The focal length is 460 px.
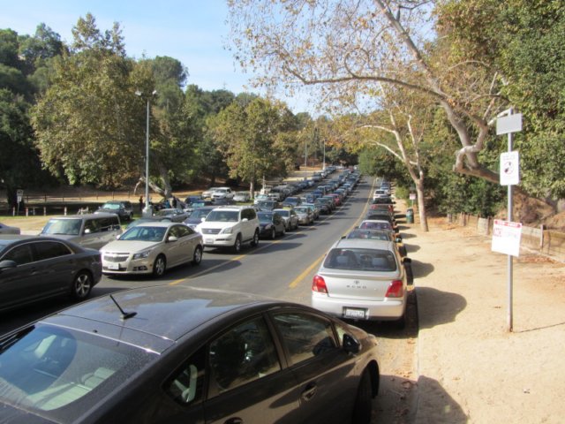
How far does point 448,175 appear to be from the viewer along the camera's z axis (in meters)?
30.7

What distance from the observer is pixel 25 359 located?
2.75 meters

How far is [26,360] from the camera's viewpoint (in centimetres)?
273

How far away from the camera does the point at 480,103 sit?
1397cm

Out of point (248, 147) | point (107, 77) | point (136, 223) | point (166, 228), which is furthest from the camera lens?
point (248, 147)

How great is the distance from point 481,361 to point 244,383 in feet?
14.1

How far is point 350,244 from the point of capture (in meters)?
8.90

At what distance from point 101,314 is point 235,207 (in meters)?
17.7

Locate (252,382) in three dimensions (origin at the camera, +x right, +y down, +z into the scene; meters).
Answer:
(-0.19, 1.11, 2.99)

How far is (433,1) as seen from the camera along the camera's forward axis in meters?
12.8

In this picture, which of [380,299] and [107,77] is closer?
[380,299]

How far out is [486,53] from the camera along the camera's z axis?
44.4 ft

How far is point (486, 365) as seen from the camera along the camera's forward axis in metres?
5.90

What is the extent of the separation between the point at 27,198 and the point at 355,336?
66157mm

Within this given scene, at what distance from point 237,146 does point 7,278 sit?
5938 centimetres

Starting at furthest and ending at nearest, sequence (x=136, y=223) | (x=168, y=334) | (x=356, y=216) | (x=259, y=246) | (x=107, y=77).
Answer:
(x=356, y=216), (x=107, y=77), (x=259, y=246), (x=136, y=223), (x=168, y=334)

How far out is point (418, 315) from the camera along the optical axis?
8.77m

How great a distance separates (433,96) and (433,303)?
5.43 m

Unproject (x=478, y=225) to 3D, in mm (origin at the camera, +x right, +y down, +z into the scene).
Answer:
(10858, 760, 25516)

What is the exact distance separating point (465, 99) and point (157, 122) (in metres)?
33.8

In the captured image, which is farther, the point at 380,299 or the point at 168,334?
the point at 380,299

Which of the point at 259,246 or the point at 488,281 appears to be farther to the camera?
the point at 259,246

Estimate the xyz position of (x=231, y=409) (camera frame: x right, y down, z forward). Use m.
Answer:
(-0.30, 1.17, 2.72)
